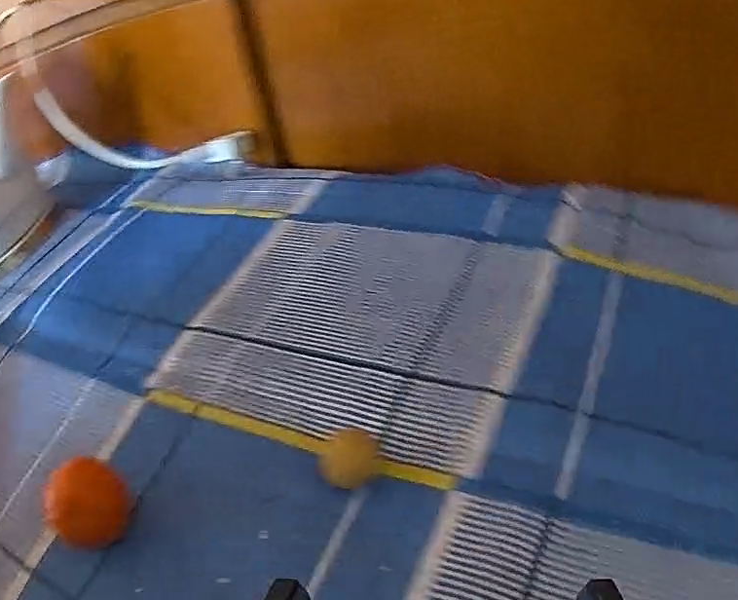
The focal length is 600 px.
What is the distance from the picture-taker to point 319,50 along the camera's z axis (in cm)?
41.0

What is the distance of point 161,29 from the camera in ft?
1.451

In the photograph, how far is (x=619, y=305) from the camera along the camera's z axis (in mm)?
285

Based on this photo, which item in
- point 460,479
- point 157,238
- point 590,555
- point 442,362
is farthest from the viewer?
point 157,238

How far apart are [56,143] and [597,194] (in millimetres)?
540

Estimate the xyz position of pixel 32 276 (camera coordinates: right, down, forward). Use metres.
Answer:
(-0.264, -0.032, 0.420)

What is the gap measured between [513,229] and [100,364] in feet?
0.818

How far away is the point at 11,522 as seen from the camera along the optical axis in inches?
9.73

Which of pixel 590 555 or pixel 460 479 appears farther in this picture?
pixel 460 479

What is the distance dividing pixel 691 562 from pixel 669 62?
284 mm

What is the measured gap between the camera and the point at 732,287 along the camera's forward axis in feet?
0.925

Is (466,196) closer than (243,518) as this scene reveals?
No

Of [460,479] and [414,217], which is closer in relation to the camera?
[460,479]

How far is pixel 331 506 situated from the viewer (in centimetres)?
22.8

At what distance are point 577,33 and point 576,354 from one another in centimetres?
20.4

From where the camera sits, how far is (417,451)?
240 millimetres

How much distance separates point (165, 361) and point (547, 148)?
0.276 meters

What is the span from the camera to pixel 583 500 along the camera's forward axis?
20.8 centimetres

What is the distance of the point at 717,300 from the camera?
277 millimetres

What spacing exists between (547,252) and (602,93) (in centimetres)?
11.9

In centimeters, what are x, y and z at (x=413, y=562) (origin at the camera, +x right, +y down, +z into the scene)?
(1.5, 9.5, 20.3)

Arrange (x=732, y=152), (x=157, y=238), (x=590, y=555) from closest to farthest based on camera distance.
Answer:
(x=590, y=555) < (x=732, y=152) < (x=157, y=238)

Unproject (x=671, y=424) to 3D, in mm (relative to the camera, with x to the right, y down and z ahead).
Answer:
(127, 49, 226)
